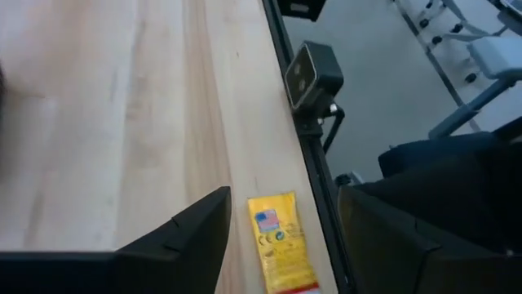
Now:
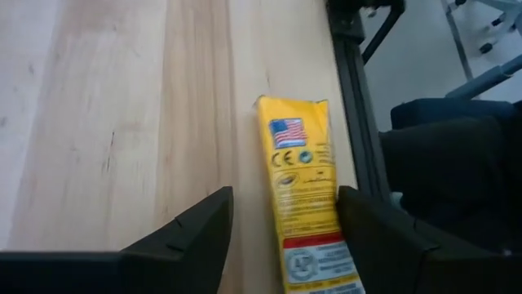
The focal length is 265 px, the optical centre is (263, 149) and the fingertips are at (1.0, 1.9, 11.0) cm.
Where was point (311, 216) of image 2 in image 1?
[288, 275]
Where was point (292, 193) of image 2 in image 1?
[273, 261]
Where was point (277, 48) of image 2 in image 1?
[260, 156]
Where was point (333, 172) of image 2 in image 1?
[300, 243]
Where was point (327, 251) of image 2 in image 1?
out of view
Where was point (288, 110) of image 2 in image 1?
[266, 204]
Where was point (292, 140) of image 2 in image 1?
[270, 225]
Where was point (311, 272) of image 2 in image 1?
out of view
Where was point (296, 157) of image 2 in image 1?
[273, 236]
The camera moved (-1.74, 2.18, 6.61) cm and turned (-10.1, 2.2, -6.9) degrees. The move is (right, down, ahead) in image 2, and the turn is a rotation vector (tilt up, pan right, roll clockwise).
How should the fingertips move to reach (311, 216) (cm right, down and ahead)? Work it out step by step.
Match in image 1: (288, 275)
Lens distortion: small
Without the rotation = (288, 275) rotated by (10.1, -2.2, 6.9) degrees = (265, 223)
Parallax in x = 265 - 311 = -46 px
Pixels from centre = 265 - 263 = 2 px
Depth = (focal length * move right - pixels from centre * move ahead) / parallax = (265 * (-1.74) - 2 * 6.61) / (-46) = (-461.1 - 13.22) / (-46) = -474.32 / (-46) = 10.3 cm
Right of the camera = (x - centre x) * depth / focal length = (311 - 263) * 10.3 / 265 = 1.9 cm
Down from the camera = (y - centre y) * depth / focal length = (216 - 149) * 10.3 / 265 = 2.6 cm
Offset = (right, down, depth) - fingertips = (1.9, 2.6, 10.3) - (1.0, 1.9, 11.0) = (0.9, 0.7, -0.7) cm
Would the fingertips close on that exact spot? yes
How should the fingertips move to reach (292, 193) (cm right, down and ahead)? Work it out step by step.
Match in image 1: (273, 261)
Lens distortion: small
Without the rotation = (273, 261) rotated by (10.1, -2.2, 6.9) degrees = (252, 209)
Parallax in x = 252 - 292 = -40 px
Pixels from centre = 252 - 263 = -11 px
Depth = (focal length * move right - pixels from centre * move ahead) / parallax = (265 * (-1.74) - (-11) * 6.61) / (-40) = (-461.1 - (-72.71)) / (-40) = -388.39 / (-40) = 9.7 cm
Right of the camera = (x - centre x) * depth / focal length = (292 - 263) * 9.7 / 265 = 1.1 cm
Down from the camera = (y - centre y) * depth / focal length = (193 - 149) * 9.7 / 265 = 1.6 cm
Offset = (right, down, depth) - fingertips = (1.1, 1.6, 9.7) - (1.0, 1.9, 11.0) = (0.1, -0.3, -1.3) cm
Would the fingertips close on that exact spot? yes
